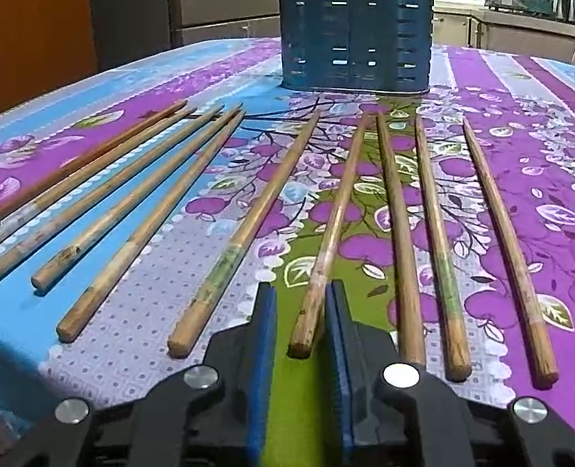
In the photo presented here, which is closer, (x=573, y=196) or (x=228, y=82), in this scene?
(x=573, y=196)

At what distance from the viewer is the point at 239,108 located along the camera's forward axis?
0.33m

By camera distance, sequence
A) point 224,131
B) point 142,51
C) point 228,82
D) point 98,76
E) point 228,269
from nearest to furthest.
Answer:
point 228,269, point 224,131, point 228,82, point 98,76, point 142,51

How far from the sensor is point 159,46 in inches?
39.20

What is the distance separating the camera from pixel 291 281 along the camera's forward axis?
14.9 cm

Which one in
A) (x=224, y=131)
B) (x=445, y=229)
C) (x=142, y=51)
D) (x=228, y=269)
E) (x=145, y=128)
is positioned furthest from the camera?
(x=142, y=51)

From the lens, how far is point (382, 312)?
0.13m

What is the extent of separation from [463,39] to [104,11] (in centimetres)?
259.4

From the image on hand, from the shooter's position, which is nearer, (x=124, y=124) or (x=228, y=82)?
(x=124, y=124)

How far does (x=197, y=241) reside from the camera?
173 millimetres

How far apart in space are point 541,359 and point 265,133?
8.98 inches

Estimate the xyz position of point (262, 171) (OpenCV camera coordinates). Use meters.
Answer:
(-0.014, -0.034, 0.230)

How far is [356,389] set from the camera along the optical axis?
0.258ft

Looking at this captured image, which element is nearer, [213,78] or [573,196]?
[573,196]

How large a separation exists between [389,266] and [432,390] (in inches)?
3.22

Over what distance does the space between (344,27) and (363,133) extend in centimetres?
13.8

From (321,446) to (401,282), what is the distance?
6.5cm

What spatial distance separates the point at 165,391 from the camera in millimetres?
76

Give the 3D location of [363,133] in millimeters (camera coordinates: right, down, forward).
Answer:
(51, -67, 274)

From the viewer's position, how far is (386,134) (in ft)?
0.85

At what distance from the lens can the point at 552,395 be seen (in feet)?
0.31

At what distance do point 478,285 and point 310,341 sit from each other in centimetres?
6.6

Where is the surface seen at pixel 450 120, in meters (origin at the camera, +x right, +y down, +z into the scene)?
(0.125, -0.085, 0.297)
